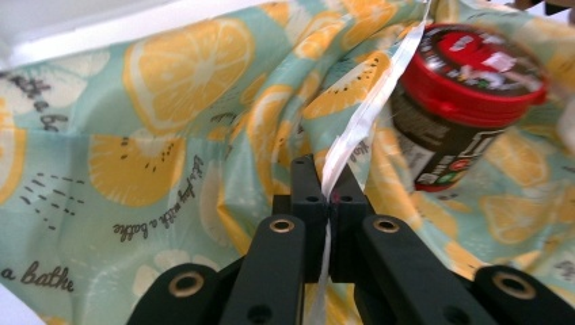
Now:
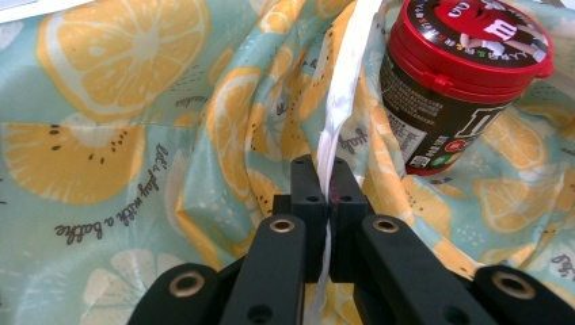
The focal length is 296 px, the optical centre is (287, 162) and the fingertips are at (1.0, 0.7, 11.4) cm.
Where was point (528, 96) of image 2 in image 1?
[529, 117]
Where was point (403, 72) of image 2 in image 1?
[411, 98]
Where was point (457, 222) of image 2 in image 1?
[464, 235]
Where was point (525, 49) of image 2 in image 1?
[521, 79]
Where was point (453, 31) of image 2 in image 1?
[455, 64]
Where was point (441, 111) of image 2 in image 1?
[447, 133]
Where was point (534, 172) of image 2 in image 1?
[537, 189]
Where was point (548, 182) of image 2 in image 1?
[550, 197]
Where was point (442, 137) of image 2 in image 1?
[448, 156]
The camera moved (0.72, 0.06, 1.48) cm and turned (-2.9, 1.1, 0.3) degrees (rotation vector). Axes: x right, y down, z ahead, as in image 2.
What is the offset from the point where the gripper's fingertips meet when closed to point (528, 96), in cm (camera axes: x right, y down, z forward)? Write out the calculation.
Same point in image 1: (529, 117)
Lens distortion: small
Without the rotation = (529, 117) rotated by (2.9, -1.1, -0.3) degrees = (522, 101)
Parallax in x = 522 − 528 = -6 px, too small to triangulate
Depth by eye ≈ 19.9 cm
Right of the camera ≈ 16.4 cm
Down from the camera ≈ -4.5 cm
From the fingertips = (right, down, depth) − fingertips = (16.4, -4.5, 19.9) − (1.0, 0.7, 11.4) = (15.4, -5.2, 8.5) cm
Between the fingers? no
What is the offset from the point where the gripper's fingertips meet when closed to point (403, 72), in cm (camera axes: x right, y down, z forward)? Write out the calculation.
Same point in image 1: (411, 98)
Lens distortion: small
Without the rotation = (411, 98) rotated by (2.9, -1.1, -0.3) degrees = (405, 82)
Parallax in y = 82 − 72 = 10 px
Pixels from centre = 82 − 162 = -80 px
Depth = (focal length × move down − pixels from centre × move ahead) / parallax = (296 × 0.06 − (-80) × 1.48) / 10 = (17.76 − (-118.4)) / 10 = 136.16 / 10 = 13.6 cm
Right of the camera = (x − centre x) × depth / focal length = (403 − 287) × 13.6 / 296 = 5.3 cm
Down from the camera = (y − centre y) × depth / focal length = (72 − 162) × 13.6 / 296 = -4.1 cm
From the fingertips = (right, down, depth) − fingertips = (5.3, -4.1, 13.6) − (1.0, 0.7, 11.4) = (4.3, -4.8, 2.2) cm
Between the fingers? no
